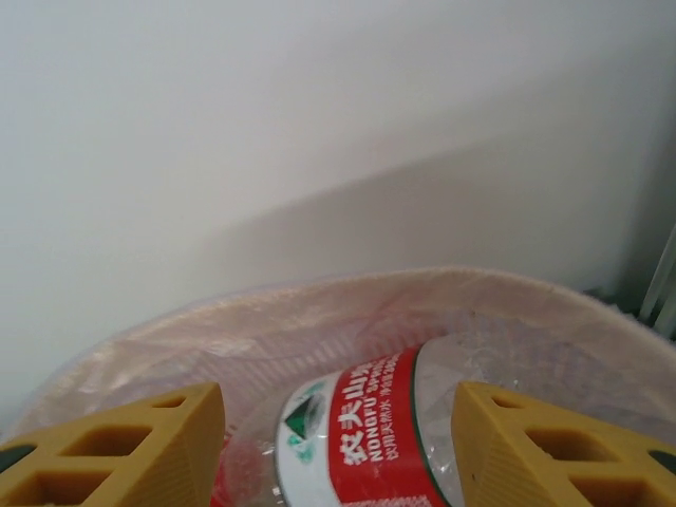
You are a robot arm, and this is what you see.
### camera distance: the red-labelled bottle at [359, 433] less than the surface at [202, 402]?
no

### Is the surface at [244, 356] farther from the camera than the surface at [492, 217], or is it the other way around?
the surface at [492, 217]

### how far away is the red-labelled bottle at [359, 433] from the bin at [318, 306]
4.8 centimeters

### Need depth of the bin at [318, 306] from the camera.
15.7 centimeters

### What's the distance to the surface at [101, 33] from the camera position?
22.5 centimeters

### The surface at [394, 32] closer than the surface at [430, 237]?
yes

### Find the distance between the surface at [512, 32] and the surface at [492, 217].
15.8 centimeters

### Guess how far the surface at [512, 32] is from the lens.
24.1 centimeters

